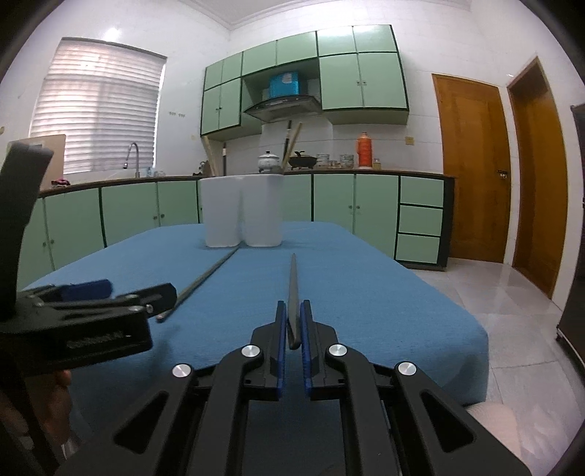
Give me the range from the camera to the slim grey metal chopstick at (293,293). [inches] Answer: 6.3 in.
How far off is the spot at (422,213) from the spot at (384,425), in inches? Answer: 72.9 in.
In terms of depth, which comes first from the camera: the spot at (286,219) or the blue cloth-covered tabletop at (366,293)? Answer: The blue cloth-covered tabletop at (366,293).
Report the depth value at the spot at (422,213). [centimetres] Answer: 155.9 cm.
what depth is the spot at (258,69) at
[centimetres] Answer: 188.2 cm.
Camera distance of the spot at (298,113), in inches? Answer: 87.4 in.
